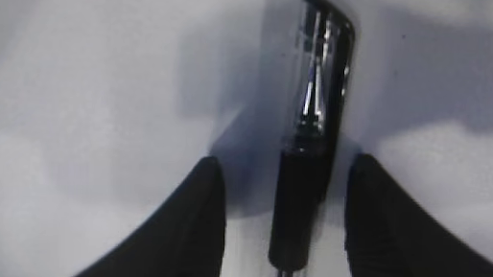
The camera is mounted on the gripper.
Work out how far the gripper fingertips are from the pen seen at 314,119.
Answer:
roughly 2.0 cm
